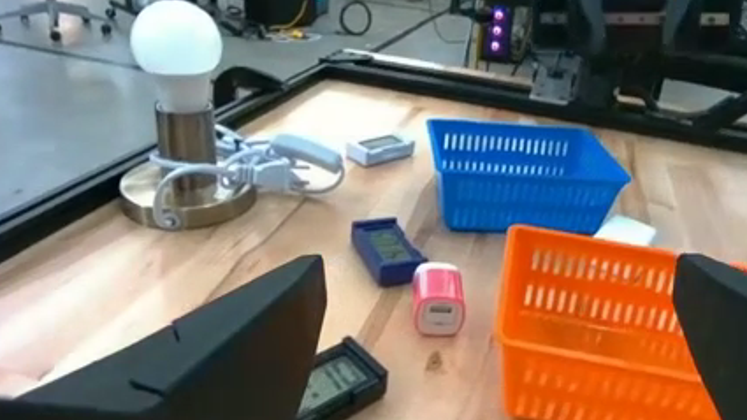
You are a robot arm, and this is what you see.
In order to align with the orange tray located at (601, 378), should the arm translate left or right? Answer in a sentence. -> For alignment with the orange tray located at (601, 378), the direction of travel is right.
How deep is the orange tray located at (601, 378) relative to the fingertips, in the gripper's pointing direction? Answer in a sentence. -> Measured along the approach axis, the fingertips are short of the orange tray located at (601, 378) by 112 mm.
